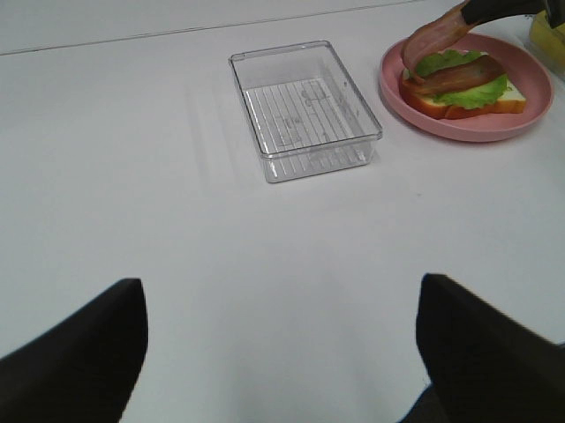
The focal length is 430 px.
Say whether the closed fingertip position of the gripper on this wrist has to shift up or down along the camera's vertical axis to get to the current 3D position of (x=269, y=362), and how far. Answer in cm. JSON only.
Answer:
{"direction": "down", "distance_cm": 10.5}

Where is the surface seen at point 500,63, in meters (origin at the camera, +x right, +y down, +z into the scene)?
(0.297, -0.173, 0.593)

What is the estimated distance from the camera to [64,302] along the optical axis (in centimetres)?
38.4

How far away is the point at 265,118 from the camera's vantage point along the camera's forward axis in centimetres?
54.6

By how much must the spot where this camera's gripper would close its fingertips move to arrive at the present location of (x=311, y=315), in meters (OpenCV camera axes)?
(0.026, 0.074, 0.255)

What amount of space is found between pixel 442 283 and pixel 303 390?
0.858 ft

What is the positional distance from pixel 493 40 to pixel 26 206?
613mm

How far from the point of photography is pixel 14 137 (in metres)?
0.523

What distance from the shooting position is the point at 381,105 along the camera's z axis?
1.845ft

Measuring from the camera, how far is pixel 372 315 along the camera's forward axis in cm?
37.5

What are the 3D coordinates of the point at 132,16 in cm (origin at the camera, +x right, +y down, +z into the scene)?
(-23.9, -28.4, 70.9)

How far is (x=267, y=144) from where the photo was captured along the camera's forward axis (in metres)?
0.517

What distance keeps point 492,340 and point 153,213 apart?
1.319ft

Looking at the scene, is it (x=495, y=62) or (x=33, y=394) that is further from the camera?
(x=495, y=62)

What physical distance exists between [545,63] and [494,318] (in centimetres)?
65.6

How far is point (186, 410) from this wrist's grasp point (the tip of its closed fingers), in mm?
255

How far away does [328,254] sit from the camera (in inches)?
16.37

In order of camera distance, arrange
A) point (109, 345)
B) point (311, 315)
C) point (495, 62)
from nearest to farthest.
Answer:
point (109, 345)
point (311, 315)
point (495, 62)

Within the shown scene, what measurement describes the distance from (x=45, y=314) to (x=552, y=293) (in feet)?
1.454

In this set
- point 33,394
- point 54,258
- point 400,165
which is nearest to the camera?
point 33,394

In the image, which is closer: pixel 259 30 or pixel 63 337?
pixel 63 337

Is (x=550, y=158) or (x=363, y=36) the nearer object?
(x=550, y=158)

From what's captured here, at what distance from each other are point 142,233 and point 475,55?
0.470 m

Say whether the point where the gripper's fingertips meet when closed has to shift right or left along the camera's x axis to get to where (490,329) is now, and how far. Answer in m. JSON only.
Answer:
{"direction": "right", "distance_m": 0.042}

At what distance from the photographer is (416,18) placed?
0.703 m

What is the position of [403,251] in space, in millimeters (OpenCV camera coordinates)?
(118, 57, 418)

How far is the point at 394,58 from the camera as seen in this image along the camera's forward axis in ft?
1.972
